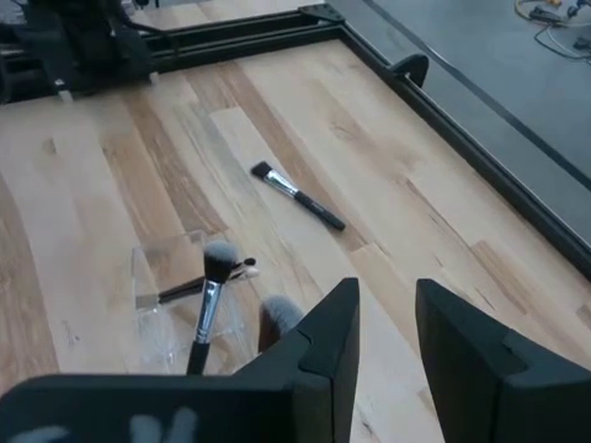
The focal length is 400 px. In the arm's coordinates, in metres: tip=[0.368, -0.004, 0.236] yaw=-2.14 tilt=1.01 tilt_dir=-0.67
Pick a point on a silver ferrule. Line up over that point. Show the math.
Silver ferrule: pixel (213, 288)
Spot straight below the gripper: (313, 439)
Offset right in the image ≈ -0.076 m
Offset up in the image ≈ 0.071 m
Image right, in the arm's axes = (cos(yaw), sin(yaw)) = (cos(-2.14), sin(-2.14)) = (-0.539, -0.842)
Image up, in the arm's axes = (-sin(yaw), cos(yaw)) = (0.842, -0.539)
Move = offset right × image right + offset up × image up = -0.076 × (-0.539, -0.842) + 0.071 × (0.842, -0.539) = (0.101, 0.026) m
New position = tip + move = (0.368, -0.004) + (0.101, 0.026) = (0.469, 0.022) m
Length of the move = √(0.101² + 0.026²) = 0.104 m
Lined up already (within 0.02 m)? 0.104 ≥ 0.02, so no
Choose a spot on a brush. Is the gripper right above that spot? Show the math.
Brush: pixel (262, 170)
Spot straight below the gripper: (313, 439)
Offset right in the image ≈ -0.072 m
Offset up in the image ≈ 0.270 m
Image right, in the arm's axes = (cos(yaw), sin(yaw)) = (cos(-2.14), sin(-2.14)) = (-0.539, -0.842)
Image up, in the arm's axes = (-sin(yaw), cos(yaw)) = (0.842, -0.539)
Move = offset right × image right + offset up × image up = -0.072 × (-0.539, -0.842) + 0.270 × (0.842, -0.539) = (0.266, -0.085) m
New position = tip + move = (0.368, -0.004) + (0.266, -0.085) = (0.634, -0.089) m
Length of the move = √(0.266² + (-0.085)²) = 0.279 m
Lined up (within 0.02 m)? 0.279 ≥ 0.02, so no
